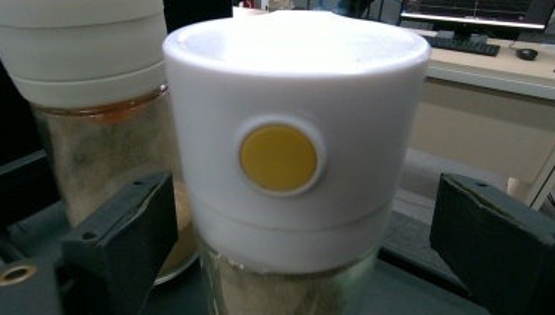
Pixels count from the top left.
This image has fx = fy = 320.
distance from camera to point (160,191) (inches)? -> 3.4 inches.
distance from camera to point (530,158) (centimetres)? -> 125.0 centimetres.
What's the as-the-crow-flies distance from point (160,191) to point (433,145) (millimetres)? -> 1532 millimetres.
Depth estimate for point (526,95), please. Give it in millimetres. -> 1172 millimetres.
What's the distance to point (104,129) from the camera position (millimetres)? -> 114 millimetres.
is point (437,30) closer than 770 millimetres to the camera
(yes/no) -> No.
